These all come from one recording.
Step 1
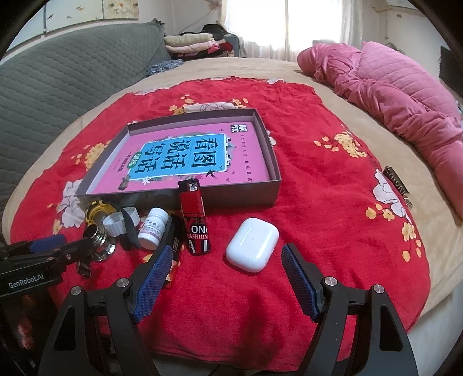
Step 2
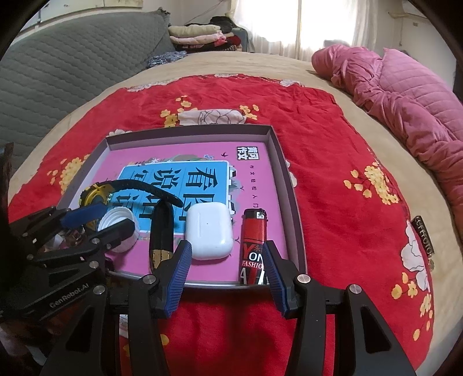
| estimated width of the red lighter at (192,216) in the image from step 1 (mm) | 23 |
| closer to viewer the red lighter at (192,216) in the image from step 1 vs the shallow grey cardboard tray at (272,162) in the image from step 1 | red lighter |
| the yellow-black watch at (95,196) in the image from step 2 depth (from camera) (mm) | 169 |
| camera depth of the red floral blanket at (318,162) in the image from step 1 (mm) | 265 |
